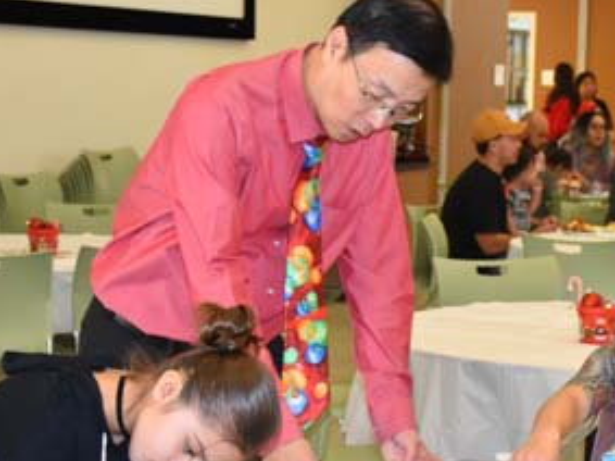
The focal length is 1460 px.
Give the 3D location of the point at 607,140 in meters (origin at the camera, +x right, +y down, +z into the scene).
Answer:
(2.28, -0.69, 11.03)

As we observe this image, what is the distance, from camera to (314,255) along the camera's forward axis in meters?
2.85

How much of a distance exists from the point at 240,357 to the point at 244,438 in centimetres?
12

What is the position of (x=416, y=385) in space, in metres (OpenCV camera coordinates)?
(0.33, 0.48, 4.45)

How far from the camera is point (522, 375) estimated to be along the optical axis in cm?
420

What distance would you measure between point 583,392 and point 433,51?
969 mm

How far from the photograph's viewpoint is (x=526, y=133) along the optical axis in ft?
30.1

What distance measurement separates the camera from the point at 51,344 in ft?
18.8

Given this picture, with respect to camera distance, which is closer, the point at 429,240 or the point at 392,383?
the point at 392,383

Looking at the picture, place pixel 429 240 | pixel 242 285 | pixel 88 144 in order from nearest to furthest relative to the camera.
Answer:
pixel 242 285
pixel 429 240
pixel 88 144

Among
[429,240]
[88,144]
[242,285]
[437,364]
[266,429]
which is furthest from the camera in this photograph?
[88,144]

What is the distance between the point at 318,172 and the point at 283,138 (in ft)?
0.54

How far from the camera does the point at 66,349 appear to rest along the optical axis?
662cm

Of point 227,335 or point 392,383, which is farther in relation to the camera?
point 392,383

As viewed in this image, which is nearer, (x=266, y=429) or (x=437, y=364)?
(x=266, y=429)

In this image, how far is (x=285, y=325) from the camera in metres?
2.92

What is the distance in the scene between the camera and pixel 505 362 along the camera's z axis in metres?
4.24

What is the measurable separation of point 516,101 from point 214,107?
1473cm

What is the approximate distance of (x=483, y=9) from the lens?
37.9ft

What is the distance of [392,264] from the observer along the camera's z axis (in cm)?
297

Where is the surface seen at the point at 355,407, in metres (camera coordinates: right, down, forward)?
(0.15, 0.55, 4.51)

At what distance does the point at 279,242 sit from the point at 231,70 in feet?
1.13

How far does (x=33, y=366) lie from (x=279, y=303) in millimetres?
695
